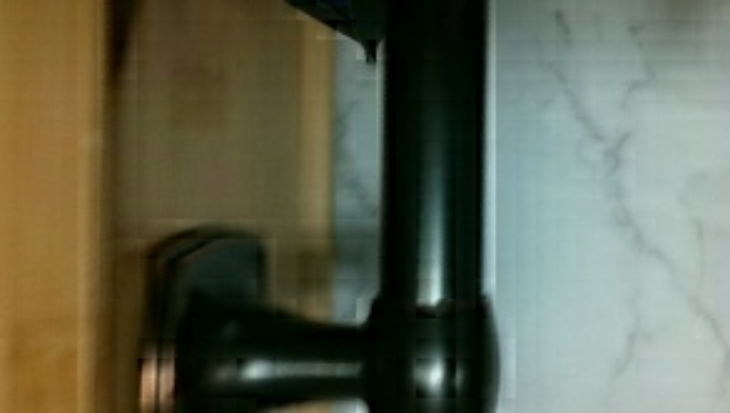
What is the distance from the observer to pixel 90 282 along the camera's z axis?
0.12 metres

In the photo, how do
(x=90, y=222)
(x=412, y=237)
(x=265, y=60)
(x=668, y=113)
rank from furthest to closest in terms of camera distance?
(x=668, y=113) > (x=265, y=60) > (x=412, y=237) > (x=90, y=222)

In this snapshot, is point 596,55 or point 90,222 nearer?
point 90,222

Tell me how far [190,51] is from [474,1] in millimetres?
57

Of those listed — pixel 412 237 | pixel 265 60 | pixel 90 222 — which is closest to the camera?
pixel 90 222

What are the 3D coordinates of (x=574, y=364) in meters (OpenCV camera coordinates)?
(0.063, 0.047, 0.226)

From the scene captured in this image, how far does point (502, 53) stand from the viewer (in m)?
0.23

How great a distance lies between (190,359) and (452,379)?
48 mm

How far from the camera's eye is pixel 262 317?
0.15m

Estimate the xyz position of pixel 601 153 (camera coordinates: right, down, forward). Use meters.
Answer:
(0.070, -0.016, 0.223)

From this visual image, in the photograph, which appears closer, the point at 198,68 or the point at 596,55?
the point at 198,68

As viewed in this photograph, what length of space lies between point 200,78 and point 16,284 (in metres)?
0.06

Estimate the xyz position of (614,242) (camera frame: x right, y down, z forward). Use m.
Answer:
(0.073, 0.011, 0.223)

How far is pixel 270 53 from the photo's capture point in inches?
7.76

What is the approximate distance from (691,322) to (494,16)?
0.11 metres

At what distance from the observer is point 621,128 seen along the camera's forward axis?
22.1 centimetres

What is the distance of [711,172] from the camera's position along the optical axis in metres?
0.21

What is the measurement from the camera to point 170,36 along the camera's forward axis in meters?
0.15

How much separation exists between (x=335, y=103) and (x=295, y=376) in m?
0.11

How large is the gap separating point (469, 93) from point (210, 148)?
0.06 metres

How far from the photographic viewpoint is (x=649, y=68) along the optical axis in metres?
0.22

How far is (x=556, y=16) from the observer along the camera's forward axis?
0.737ft

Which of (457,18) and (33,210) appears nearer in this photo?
(33,210)
